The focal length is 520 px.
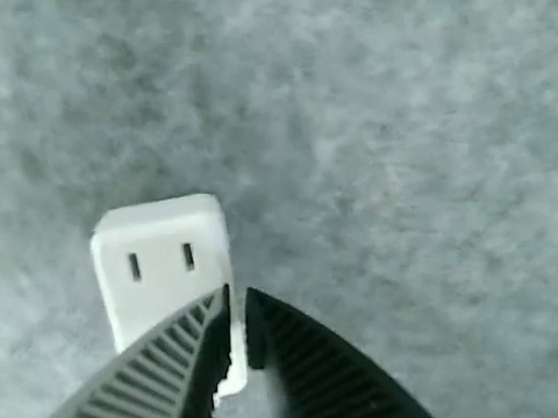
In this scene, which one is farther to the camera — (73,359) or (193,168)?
(73,359)

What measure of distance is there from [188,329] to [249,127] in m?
0.048

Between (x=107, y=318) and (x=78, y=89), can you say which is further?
(x=107, y=318)

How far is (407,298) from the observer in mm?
134

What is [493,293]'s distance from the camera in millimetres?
130

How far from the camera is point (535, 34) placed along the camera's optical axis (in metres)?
0.107

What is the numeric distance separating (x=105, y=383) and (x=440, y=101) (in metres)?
0.088

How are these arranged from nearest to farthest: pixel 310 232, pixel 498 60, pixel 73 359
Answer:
pixel 498 60 < pixel 310 232 < pixel 73 359

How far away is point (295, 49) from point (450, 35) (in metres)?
0.033

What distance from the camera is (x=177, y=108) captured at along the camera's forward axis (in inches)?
4.86

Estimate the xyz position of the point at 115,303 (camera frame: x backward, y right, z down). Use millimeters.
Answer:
(-124, -39, 22)

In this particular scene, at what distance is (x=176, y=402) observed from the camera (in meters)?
0.088

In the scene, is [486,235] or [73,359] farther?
[73,359]

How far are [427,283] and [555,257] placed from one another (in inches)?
1.19

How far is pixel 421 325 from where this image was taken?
136mm

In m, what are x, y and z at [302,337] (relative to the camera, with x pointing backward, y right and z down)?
(-0.106, 0.005, 0.026)

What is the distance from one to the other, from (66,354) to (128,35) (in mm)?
94

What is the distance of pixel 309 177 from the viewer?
12.5 centimetres

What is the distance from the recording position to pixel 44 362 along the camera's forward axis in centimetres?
15.7

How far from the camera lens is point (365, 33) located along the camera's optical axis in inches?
4.41

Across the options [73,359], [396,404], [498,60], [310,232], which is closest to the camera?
[396,404]

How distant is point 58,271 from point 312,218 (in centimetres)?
7.2

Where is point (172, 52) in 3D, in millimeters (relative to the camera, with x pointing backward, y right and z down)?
(-119, -24, -35)
